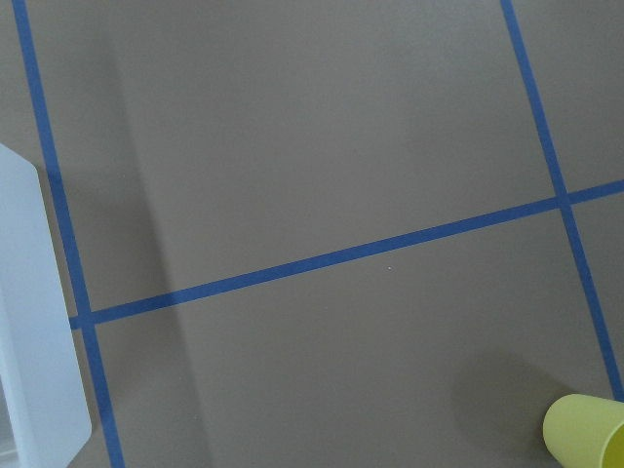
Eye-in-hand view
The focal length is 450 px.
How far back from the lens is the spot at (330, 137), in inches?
14.7 in
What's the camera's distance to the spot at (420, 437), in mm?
359 mm
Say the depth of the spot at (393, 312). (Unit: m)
0.366 m
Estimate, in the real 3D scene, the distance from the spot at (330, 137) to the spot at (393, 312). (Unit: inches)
6.0 in
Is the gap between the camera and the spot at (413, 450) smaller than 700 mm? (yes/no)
yes
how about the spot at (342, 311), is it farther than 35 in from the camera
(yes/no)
no
